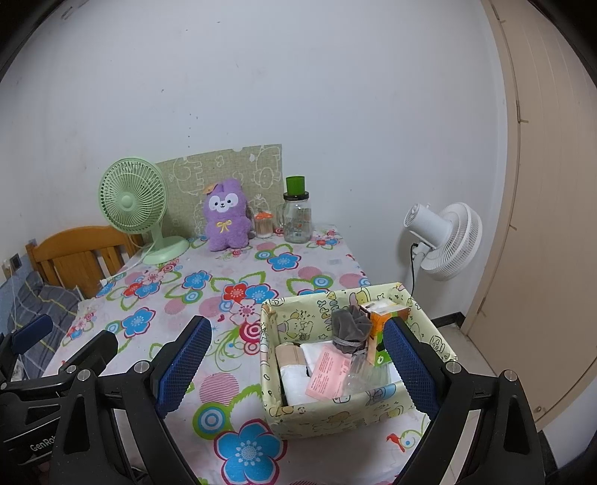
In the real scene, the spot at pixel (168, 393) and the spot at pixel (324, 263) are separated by 50.6 centimeters, point to point.
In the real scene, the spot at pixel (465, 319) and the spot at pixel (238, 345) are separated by 137.1 centimeters, point to point.
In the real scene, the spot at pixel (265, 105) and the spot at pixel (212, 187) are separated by 30.7 centimeters, point to point.
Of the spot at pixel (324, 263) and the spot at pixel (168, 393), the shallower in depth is the spot at pixel (168, 393).
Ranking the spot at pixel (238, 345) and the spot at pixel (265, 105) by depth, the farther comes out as the spot at pixel (265, 105).
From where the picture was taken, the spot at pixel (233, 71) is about 52.6 centimeters away.
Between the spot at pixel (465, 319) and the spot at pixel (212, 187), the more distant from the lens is the spot at pixel (465, 319).
